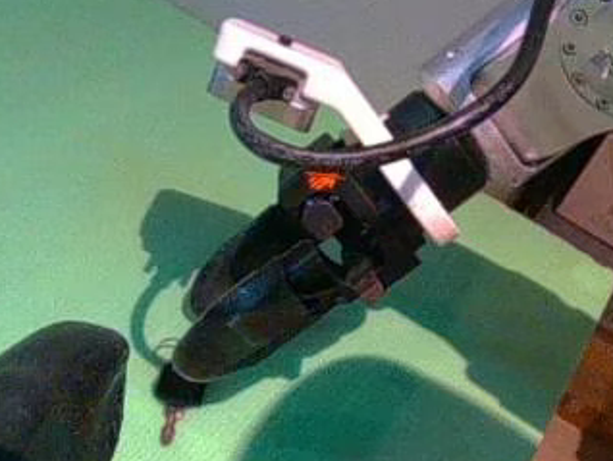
Q: does the spot at (565, 213) sit closer to the lens than the spot at (359, 369) does
(Y/N)
A: N
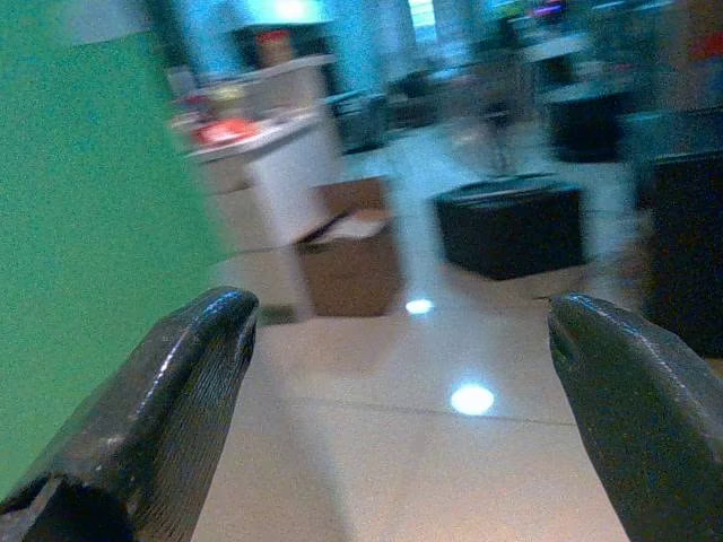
Q: does the spot at (83, 103) sit closer to the lens than the spot at (6, 134) does
(Y/N)
A: N
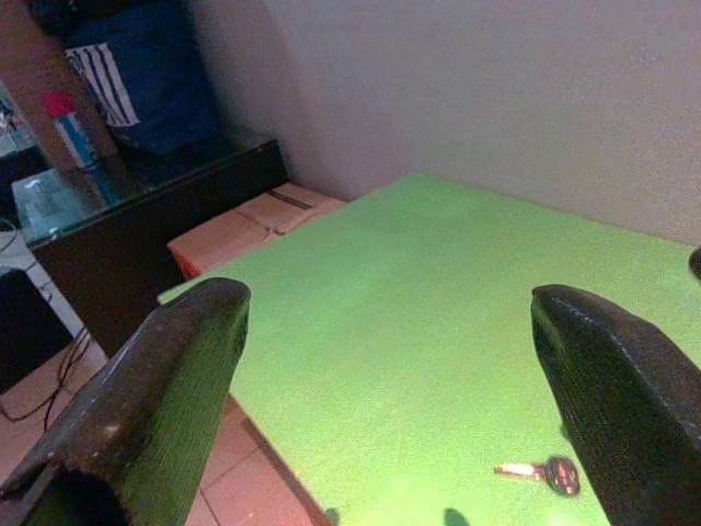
Q: does the spot at (185, 450) sit closer to the lens than the spot at (492, 208) does
(Y/N)
A: Y
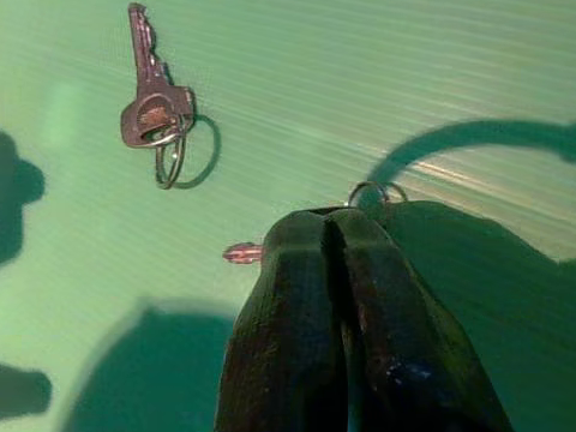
Q: does the spot at (353, 309) sit closer to the lens than the spot at (113, 149) does
(Y/N)
A: Y
